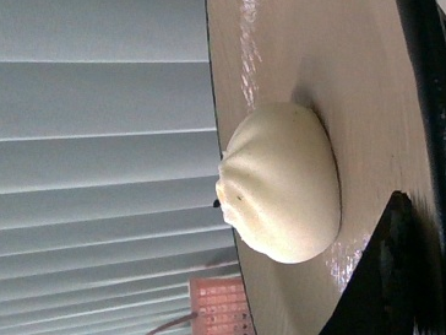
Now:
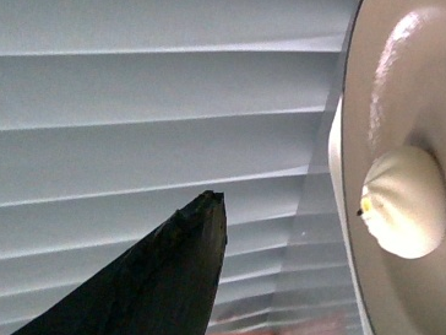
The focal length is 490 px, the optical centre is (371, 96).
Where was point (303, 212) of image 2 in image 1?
hidden
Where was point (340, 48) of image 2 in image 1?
out of view
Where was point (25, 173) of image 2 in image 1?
[9, 109]
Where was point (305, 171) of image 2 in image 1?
hidden
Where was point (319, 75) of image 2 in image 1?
hidden
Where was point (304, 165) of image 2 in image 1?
hidden
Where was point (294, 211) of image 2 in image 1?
hidden
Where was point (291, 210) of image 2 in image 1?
hidden
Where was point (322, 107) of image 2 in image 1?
hidden
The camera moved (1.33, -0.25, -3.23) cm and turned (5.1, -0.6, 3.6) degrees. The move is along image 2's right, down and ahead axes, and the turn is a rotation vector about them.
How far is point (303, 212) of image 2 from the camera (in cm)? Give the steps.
In image 1: hidden, so can't triangulate
Depth ≈ 77.2 cm
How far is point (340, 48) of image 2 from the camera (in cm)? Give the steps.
In image 1: out of view, so can't triangulate
Depth ≈ 53.6 cm
